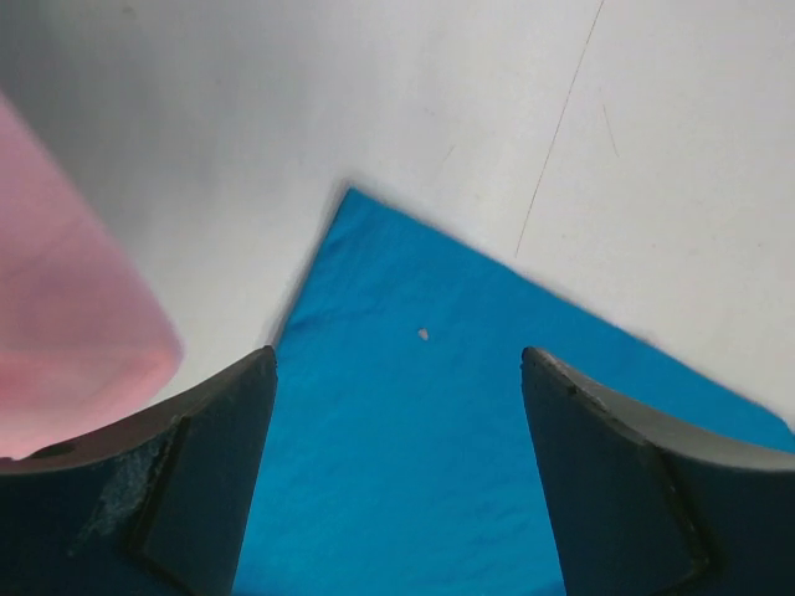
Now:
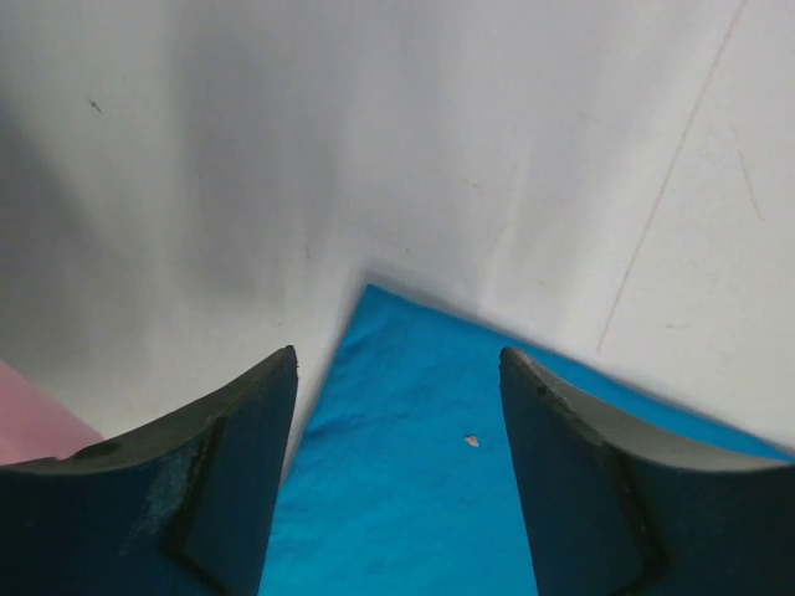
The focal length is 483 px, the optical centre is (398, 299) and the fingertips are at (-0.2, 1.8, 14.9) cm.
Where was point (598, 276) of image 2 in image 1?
[515, 193]
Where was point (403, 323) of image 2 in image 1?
[375, 224]
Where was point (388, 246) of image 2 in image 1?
[366, 156]
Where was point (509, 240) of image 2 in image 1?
[455, 158]
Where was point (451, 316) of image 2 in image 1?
[411, 218]
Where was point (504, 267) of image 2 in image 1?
[450, 181]
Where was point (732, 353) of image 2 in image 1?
[605, 260]
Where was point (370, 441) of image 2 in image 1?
[341, 335]
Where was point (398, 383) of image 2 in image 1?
[368, 278]
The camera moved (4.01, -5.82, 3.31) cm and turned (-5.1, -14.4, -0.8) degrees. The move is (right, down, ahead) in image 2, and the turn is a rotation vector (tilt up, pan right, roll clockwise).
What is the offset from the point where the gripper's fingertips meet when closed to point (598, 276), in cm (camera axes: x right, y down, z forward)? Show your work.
Same point in image 1: (515, 193)
Lens distortion: small
Corrected for the turn = (515, 193) rotated by (5.1, 14.4, 0.8) degrees = (662, 136)
Disparity in y = 136 - 276 = -140 px
Pixels from centre = 136 - 299 = -163 px
Depth = (focal length * move down - pixels from centre * move ahead) / disparity = (483 * (-5.82) - (-163) * 3.31) / (-140) = (-2811.06 - (-539.53)) / (-140) = -2271.53 / (-140) = 16.2 cm
Right of the camera = (x - centre x) * depth / focal length = (598 - 398) * 16.2 / 483 = 6.7 cm
Down from the camera = (y - centre y) * depth / focal length = (276 - 299) * 16.2 / 483 = -0.8 cm
From the fingertips = (right, down, depth) - fingertips = (6.7, -0.8, 16.2) - (-0.2, 1.8, 14.9) = (6.9, -2.6, 1.3) cm
Would closing now pinch that exact spot? no
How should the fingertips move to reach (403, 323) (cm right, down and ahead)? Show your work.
Same point in image 1: (375, 224)
Lens distortion: small
Corrected for the turn = (375, 224) rotated by (5.1, 14.4, 0.8) degrees = (500, 178)
Disparity in y = 178 - 323 = -145 px
Pixels from centre = 178 - 299 = -121 px
Depth = (focal length * move down - pixels from centre * move ahead) / disparity = (483 * (-5.82) - (-121) * 3.31) / (-145) = (-2811.06 - (-400.51)) / (-145) = -2410.55 / (-145) = 16.6 cm
Right of the camera = (x - centre x) * depth / focal length = (403 - 398) * 16.6 / 483 = 0.2 cm
Down from the camera = (y - centre y) * depth / focal length = (323 - 299) * 16.6 / 483 = 0.8 cm
From the fingertips = (right, down, depth) - fingertips = (0.2, 0.8, 16.6) - (-0.2, 1.8, 14.9) = (0.4, -1.0, 1.7) cm
Would closing now pinch that exact spot? no
